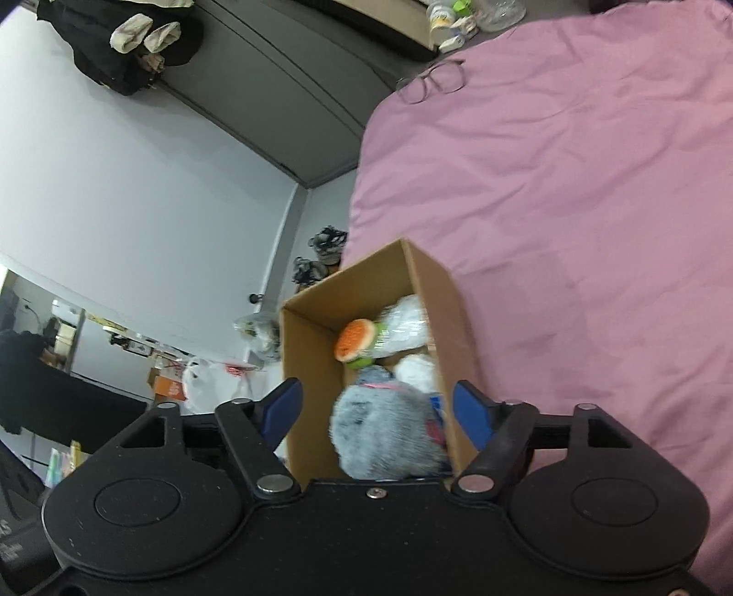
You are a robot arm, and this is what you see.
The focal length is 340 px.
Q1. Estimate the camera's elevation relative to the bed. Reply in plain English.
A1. The lens's height over the bed is 28.2 centimeters.

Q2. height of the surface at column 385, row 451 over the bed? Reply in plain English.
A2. Relative to the bed, the height of the surface at column 385, row 451 is 8.6 centimeters.

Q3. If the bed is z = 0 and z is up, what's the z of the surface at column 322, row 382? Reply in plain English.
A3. The surface at column 322, row 382 is 5.1 centimeters above the bed.

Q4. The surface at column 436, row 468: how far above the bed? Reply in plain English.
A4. Measured up from the bed, the surface at column 436, row 468 is at 6.1 centimeters.

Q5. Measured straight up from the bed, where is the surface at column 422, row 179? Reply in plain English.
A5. Measured up from the bed, the surface at column 422, row 179 is at 0.0 centimeters.

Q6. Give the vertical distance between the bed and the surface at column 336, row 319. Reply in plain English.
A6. Measured up from the bed, the surface at column 336, row 319 is at 4.5 centimeters.

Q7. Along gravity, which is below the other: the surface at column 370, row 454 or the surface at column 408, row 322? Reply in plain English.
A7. Of the surface at column 370, row 454 and the surface at column 408, row 322, the surface at column 408, row 322 is lower.

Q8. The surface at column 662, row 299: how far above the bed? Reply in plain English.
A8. Relative to the bed, the height of the surface at column 662, row 299 is 0.0 centimeters.

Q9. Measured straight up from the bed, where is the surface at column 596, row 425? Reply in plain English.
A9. The surface at column 596, row 425 is 18.1 centimeters above the bed.

